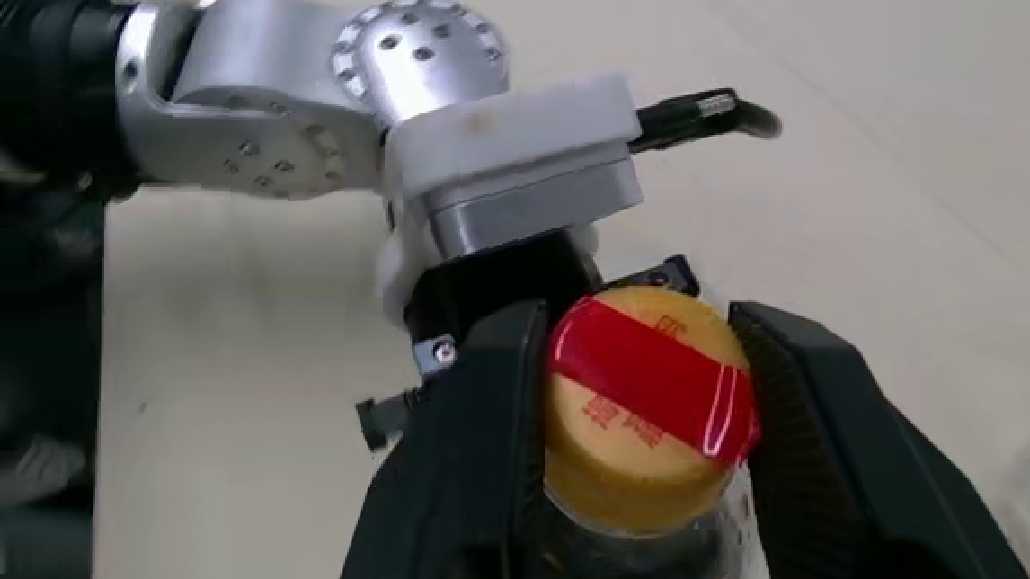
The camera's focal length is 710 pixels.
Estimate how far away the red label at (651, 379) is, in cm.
8.4
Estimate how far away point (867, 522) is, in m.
0.06
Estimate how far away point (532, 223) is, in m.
0.13
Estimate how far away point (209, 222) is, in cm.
31.5
